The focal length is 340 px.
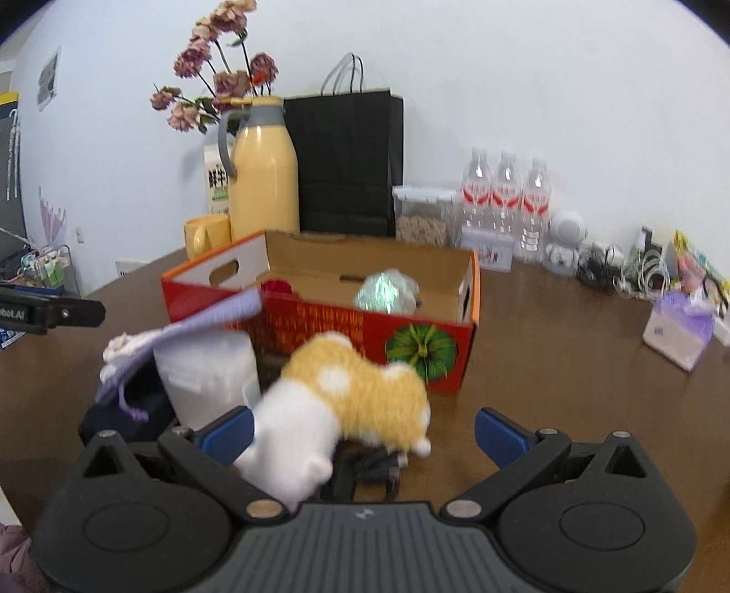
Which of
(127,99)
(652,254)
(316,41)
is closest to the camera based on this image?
(652,254)

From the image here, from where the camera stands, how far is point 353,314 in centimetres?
26.8

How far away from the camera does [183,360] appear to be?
0.181 metres

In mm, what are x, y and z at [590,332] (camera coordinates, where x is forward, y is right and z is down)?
(388, 304, 4)

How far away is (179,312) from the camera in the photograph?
334 millimetres

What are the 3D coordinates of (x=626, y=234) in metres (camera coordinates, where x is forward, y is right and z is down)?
(0.566, 0.578, -0.210)

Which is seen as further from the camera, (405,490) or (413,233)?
(413,233)

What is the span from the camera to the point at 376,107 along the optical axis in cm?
53.7

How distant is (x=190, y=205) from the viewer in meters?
0.917

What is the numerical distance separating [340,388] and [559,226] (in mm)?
595

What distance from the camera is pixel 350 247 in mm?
483

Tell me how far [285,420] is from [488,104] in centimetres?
70.6

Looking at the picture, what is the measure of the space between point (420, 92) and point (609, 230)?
508 millimetres

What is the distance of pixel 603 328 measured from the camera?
39.9 centimetres

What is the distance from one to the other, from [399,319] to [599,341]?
0.299 meters

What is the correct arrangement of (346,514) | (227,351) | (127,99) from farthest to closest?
(127,99) → (227,351) → (346,514)

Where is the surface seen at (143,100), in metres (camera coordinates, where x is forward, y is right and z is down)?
(0.784, -0.772, -0.799)

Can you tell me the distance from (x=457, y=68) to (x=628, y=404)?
685 mm

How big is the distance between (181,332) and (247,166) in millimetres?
456

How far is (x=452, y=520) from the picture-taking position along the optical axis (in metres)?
0.054

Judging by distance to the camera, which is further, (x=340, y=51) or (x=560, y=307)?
(x=340, y=51)

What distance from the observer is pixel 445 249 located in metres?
0.443

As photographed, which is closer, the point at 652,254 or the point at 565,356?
the point at 565,356
